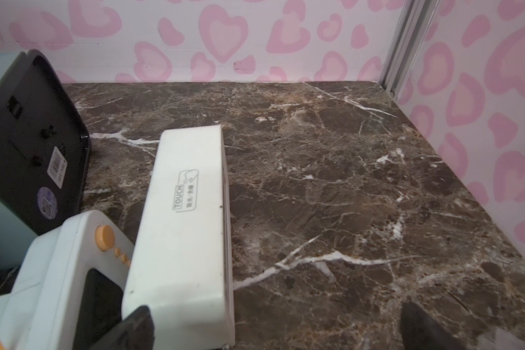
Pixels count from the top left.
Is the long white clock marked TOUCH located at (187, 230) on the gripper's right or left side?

Left

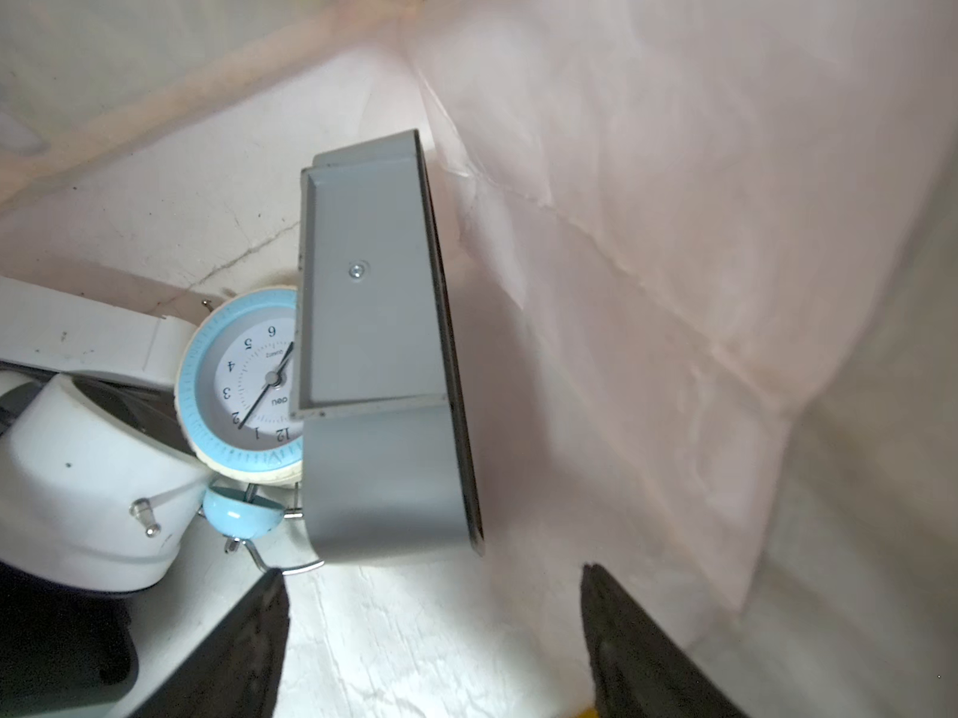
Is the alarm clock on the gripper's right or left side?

Left

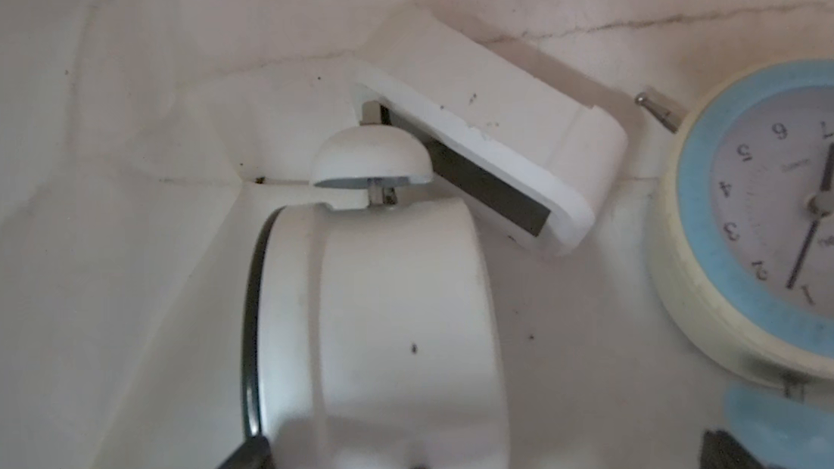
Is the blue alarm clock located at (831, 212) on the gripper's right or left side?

Right

